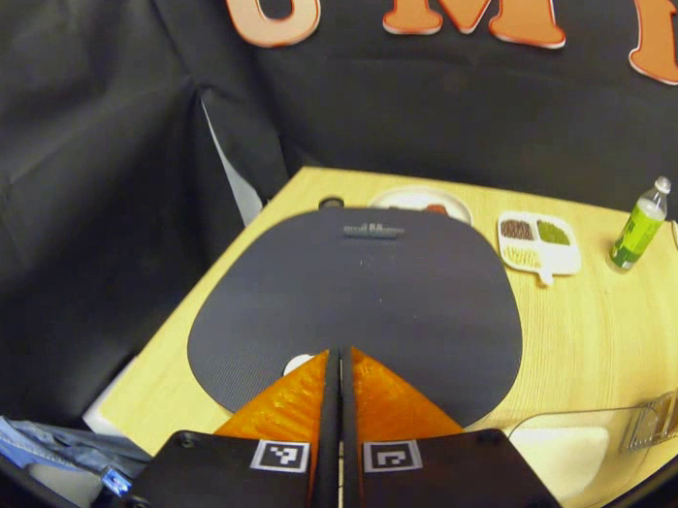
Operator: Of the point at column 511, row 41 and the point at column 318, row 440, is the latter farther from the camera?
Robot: No
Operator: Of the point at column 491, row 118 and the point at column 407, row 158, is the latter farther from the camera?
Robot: Yes
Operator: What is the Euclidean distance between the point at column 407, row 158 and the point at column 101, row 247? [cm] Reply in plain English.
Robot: The point at column 407, row 158 and the point at column 101, row 247 sit about 83.5 centimetres from each other.
